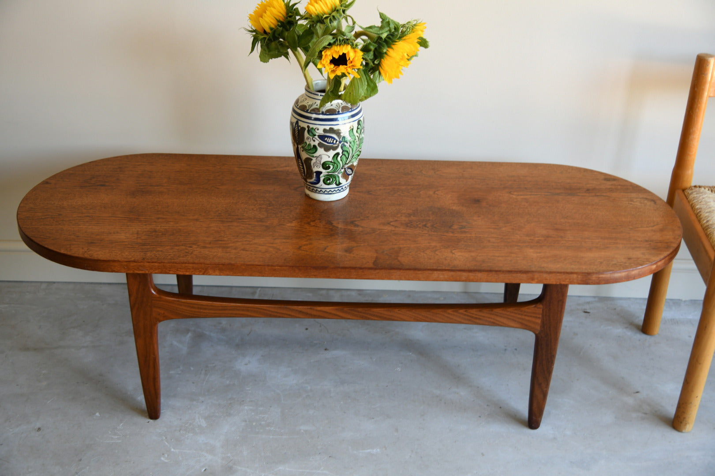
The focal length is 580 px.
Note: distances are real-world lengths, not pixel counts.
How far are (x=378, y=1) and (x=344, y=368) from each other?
3.61 feet

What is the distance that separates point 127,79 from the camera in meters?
1.86

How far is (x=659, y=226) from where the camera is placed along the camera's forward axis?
1437mm

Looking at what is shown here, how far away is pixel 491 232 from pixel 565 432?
61 centimetres

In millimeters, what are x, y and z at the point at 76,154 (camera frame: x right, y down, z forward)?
(-951, -283, 1977)

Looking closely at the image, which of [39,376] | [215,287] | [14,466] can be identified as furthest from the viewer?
[215,287]

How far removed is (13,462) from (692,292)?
2.18 meters

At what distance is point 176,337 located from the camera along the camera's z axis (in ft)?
6.24

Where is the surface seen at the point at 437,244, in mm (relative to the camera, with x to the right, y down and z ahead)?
(186, 16, 1361)

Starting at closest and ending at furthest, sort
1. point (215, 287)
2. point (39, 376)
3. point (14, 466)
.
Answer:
point (14, 466)
point (39, 376)
point (215, 287)

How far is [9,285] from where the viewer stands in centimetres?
213

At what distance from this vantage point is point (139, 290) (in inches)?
55.2

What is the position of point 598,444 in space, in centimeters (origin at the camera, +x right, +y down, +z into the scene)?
(64, 55, 154)

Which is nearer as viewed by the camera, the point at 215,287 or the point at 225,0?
the point at 225,0

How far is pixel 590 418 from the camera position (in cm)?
163

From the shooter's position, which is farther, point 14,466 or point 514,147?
point 514,147

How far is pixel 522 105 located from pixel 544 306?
2.43 ft

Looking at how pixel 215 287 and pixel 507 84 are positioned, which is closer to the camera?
pixel 507 84

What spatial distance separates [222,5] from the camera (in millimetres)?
1747

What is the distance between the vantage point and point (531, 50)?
1772mm

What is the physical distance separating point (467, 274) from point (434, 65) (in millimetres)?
814

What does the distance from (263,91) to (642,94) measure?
3.90ft

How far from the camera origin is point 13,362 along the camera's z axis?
1.78m
